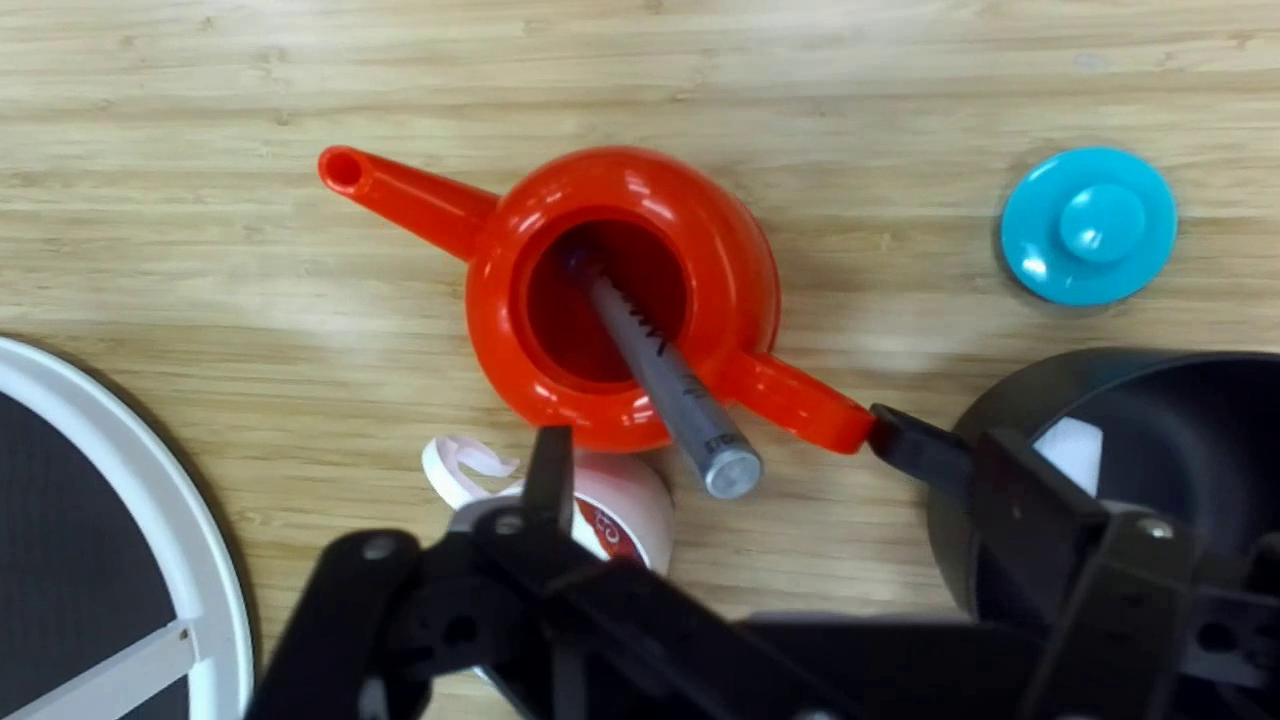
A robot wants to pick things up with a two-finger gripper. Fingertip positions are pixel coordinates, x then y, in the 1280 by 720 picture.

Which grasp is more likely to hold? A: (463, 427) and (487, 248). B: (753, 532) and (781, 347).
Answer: B

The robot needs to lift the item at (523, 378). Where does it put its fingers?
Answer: [[749, 552], [776, 321]]

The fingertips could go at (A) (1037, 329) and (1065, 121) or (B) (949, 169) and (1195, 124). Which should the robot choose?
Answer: A

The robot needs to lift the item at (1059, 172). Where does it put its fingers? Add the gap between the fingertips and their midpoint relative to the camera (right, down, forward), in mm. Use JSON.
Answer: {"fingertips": [[1066, 123], [1095, 331]], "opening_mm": 76, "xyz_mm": [160, -49, 267]}

